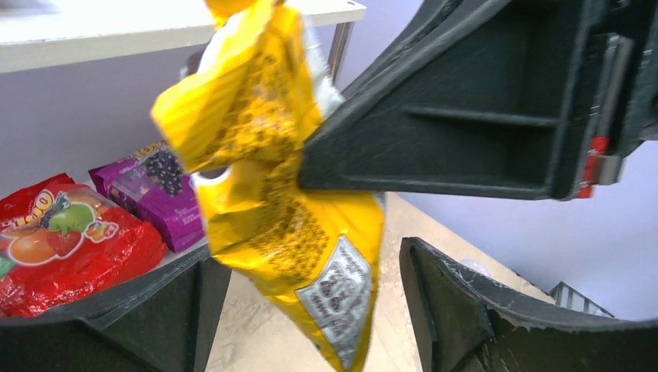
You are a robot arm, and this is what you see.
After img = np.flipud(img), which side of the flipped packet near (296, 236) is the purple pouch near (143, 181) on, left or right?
Left
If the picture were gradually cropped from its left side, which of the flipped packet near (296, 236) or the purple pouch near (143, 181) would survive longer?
The flipped packet
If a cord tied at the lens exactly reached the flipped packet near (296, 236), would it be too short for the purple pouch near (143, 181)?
Yes
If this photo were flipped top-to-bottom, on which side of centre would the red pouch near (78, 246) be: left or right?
Left
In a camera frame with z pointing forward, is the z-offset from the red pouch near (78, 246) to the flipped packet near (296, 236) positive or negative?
Negative
